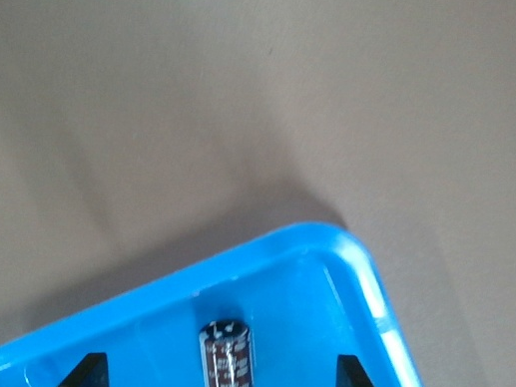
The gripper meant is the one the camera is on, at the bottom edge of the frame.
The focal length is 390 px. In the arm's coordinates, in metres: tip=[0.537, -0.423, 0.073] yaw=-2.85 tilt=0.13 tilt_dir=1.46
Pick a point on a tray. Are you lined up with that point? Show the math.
Tray: pixel (323, 286)
Where the gripper would land: (236, 304)
Gap right in the image ~ 0.053 m
Gap up in the image ~ 0.011 m
Image right, in the arm's axes = (cos(yaw), sin(yaw)) = (cos(-2.85), sin(-2.85)) = (-0.958, -0.287)
Image up, in the arm's axes = (-sin(yaw), cos(yaw)) = (0.287, -0.958)
Move = gap right * image right + gap up * image up = 0.053 * (-0.958, -0.287) + 0.011 * (0.287, -0.958) = (-0.048, -0.026) m
Goal = tip + move = (0.537, -0.423) + (-0.048, -0.026) = (0.489, -0.449) m
Length of the move = sqrt((-0.048)**2 + (-0.026)**2) = 0.055 m
Lined up (within 0.02 m)? 0.055 >= 0.02, so no
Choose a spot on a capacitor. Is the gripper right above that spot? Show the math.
Capacitor: pixel (229, 366)
Where the gripper would land: (236, 304)
Gap right in the image ~ -0.003 m
Gap up in the image ~ -0.026 m
Image right, in the arm's axes = (cos(yaw), sin(yaw)) = (cos(-2.85), sin(-2.85)) = (-0.958, -0.287)
Image up, in the arm's axes = (-sin(yaw), cos(yaw)) = (0.287, -0.958)
Move = gap right * image right + gap up * image up = -0.003 * (-0.958, -0.287) + (-0.026) * (0.287, -0.958) = (-0.005, 0.026) m
Goal = tip + move = (0.537, -0.423) + (-0.005, 0.026) = (0.532, -0.397) m
Length of the move = sqrt((-0.005)**2 + 0.026**2) = 0.026 m
Lined up (within 0.02 m)? 0.026 >= 0.02, so no
